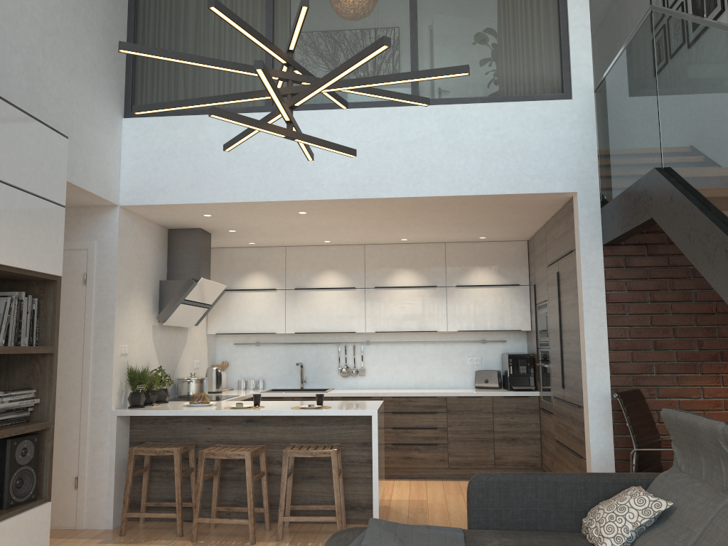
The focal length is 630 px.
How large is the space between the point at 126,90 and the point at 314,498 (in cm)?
349

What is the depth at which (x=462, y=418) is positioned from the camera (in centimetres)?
622

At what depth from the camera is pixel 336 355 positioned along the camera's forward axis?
698 cm

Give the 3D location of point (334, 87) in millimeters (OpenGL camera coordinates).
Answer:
(-97, 611, -2074)

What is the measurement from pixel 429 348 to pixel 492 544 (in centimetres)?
412

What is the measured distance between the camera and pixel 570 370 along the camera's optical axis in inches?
192

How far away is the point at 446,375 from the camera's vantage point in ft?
22.5

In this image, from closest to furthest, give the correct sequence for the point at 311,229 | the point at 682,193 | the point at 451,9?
the point at 682,193 → the point at 451,9 → the point at 311,229

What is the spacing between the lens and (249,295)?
6823 millimetres

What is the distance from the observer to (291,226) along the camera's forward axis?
5.76 m

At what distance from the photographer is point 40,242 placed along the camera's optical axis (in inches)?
128

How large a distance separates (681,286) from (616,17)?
4809 millimetres

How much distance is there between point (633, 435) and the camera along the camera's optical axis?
12.8 ft

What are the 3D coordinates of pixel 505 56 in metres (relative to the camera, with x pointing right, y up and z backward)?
(1.08, 1.64, -4.79)

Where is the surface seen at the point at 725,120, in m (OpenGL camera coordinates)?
(1.60, 0.67, -2.79)

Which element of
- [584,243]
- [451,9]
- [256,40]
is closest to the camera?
[256,40]

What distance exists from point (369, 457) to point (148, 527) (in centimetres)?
169

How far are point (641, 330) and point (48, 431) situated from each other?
3.80 metres

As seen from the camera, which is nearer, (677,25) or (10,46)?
(677,25)

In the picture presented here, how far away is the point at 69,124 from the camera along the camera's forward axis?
13.7 feet

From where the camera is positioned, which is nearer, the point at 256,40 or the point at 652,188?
the point at 256,40

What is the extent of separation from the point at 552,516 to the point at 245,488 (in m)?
2.49

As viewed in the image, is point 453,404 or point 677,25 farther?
point 453,404
